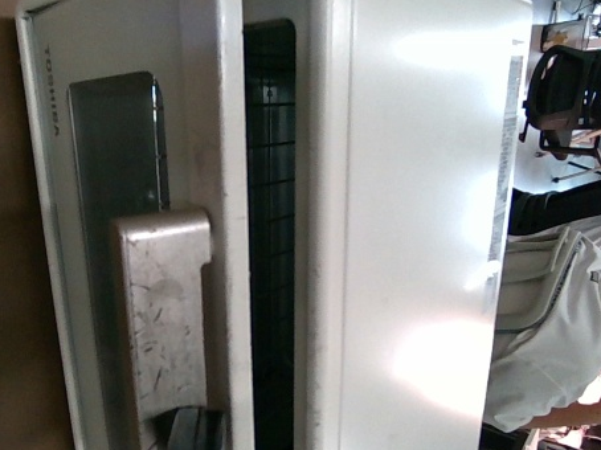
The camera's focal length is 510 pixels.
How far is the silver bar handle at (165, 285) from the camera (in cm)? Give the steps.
Actual size ≈ 5.6 cm
Edge pixels: (161, 214), (172, 408)
Size in pixels = √((172 − 161)² + (408 − 214)²) = 194 px
Distance from the camera = focal length × actual size / size in pixels = 510 × 5.6 / 194 = 14.7 cm
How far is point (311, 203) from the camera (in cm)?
15.4
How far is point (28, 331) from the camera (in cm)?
31.0
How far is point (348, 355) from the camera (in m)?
0.179
